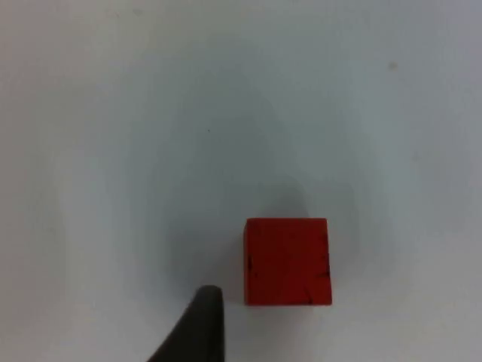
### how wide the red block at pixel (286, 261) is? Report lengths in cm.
4.8cm

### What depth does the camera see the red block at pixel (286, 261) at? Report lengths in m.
0.264m

